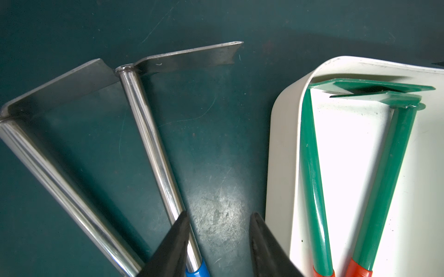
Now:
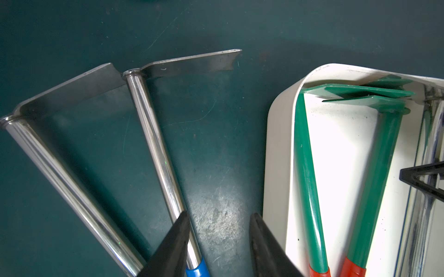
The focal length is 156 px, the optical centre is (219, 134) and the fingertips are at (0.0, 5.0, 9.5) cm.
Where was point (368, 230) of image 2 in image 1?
[376, 232]
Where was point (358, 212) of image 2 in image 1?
[365, 212]
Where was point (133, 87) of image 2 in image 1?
[126, 84]
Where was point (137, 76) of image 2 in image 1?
[131, 73]
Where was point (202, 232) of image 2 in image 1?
[202, 234]
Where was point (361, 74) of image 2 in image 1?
[374, 67]
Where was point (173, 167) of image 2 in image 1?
[171, 167]
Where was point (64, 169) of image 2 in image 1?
[58, 171]
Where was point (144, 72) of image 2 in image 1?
[139, 68]
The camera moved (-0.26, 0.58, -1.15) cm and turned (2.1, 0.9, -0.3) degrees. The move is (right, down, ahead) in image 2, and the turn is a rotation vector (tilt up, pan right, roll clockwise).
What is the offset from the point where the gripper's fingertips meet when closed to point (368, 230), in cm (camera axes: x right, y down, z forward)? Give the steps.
Match in image 1: (376, 232)
Lens distortion: small
With the camera's turn undone = (376, 232) rotated by (-2.1, -0.9, 0.3) degrees = (374, 239)
Parallax in y = 239 - 230 = 9 px, too small to triangulate
Depth ~ 22.8 cm
Right of the camera ~ 21.9 cm
Down from the camera ~ 13.3 cm
Offset = (right, down, depth) - fingertips = (21.9, 13.3, 22.8) - (0.0, 5.0, 9.5) = (21.9, 8.3, 13.3) cm
Between the fingers? no
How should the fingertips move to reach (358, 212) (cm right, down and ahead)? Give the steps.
Match in image 1: (365, 212)
Lens distortion: small
With the camera's turn undone = (365, 212) rotated by (-2.1, -0.9, 0.3) degrees = (363, 219)
Parallax in y = 219 - 212 = 7 px, too small to triangulate
Depth ~ 24.2 cm
Right of the camera ~ 21.6 cm
Down from the camera ~ 11.4 cm
Offset = (right, down, depth) - fingertips = (21.6, 11.4, 24.2) - (0.0, 5.0, 9.5) = (21.6, 6.4, 14.7) cm
Between the fingers? no
